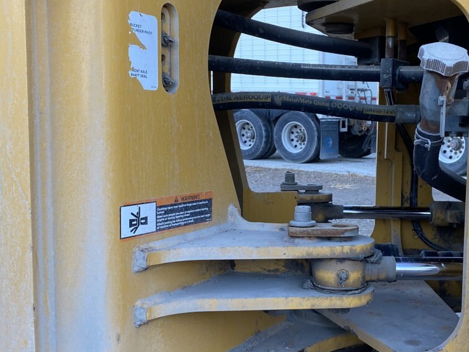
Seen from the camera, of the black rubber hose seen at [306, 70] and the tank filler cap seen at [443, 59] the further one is the black rubber hose.
